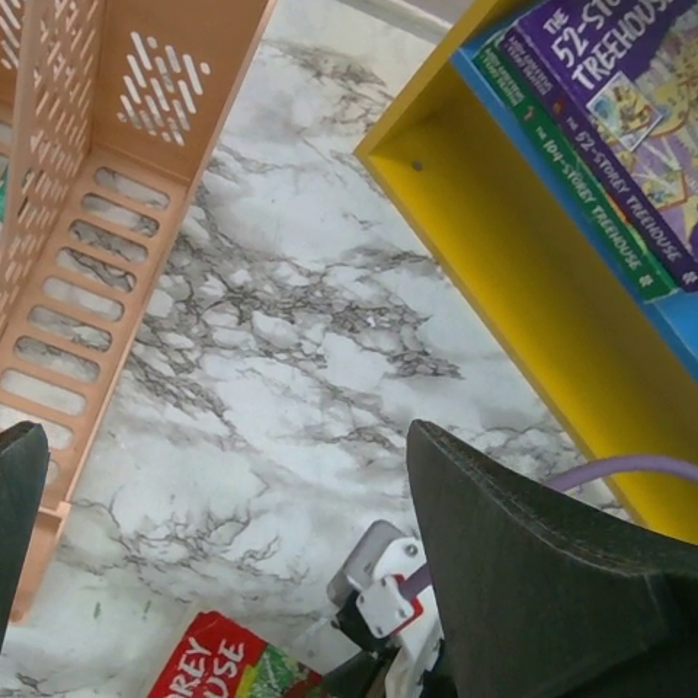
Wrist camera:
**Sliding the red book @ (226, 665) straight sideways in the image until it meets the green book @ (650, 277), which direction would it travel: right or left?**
Right.

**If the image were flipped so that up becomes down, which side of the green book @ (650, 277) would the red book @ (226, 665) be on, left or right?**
Left.

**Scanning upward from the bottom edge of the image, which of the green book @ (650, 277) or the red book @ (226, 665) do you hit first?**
The red book.

